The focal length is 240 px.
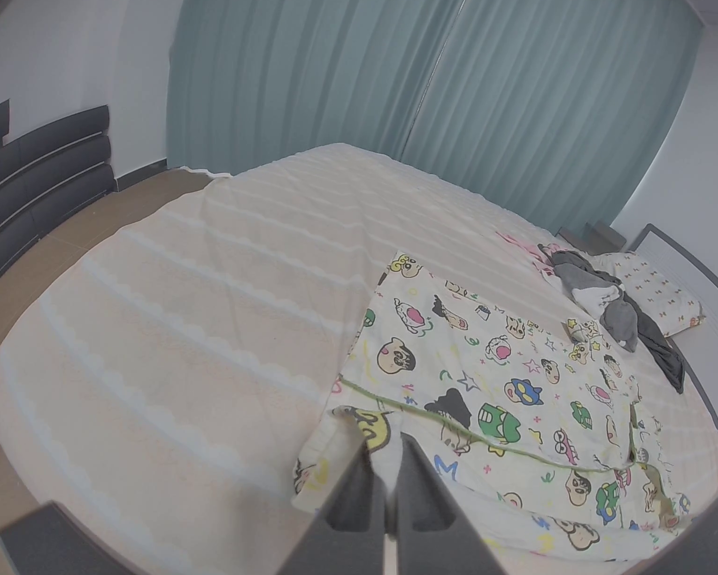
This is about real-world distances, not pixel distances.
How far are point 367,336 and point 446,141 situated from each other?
1.429 m

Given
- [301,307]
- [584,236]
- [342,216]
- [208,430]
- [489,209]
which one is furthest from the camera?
[584,236]

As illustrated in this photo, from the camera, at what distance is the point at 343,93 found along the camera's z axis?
1.189 metres

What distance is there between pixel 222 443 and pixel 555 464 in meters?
0.295

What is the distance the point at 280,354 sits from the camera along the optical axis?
212 mm

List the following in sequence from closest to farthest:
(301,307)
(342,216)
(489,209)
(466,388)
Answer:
(466,388) < (301,307) < (342,216) < (489,209)

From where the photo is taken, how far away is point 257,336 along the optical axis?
0.722ft

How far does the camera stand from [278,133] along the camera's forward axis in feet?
4.481

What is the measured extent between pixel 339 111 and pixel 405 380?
152.4 centimetres

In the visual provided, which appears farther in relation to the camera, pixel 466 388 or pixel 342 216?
pixel 342 216

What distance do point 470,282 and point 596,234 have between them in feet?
5.953

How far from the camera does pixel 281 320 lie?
242 mm

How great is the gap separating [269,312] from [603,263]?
5.514 ft

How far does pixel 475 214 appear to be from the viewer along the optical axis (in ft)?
2.601

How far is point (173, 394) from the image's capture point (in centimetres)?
15.6

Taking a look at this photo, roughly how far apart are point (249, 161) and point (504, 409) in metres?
1.845

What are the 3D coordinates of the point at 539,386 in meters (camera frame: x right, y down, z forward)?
(0.228, 0.123, 0.242)

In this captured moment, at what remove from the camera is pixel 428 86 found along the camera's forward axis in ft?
3.567

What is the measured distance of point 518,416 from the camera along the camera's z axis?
8.17 inches

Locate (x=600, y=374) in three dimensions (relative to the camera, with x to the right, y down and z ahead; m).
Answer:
(0.420, 0.144, 0.284)

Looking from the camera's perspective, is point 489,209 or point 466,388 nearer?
point 466,388

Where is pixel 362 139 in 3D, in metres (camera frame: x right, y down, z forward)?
(0.003, -0.867, 1.323)

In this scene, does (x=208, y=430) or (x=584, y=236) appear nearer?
(x=208, y=430)
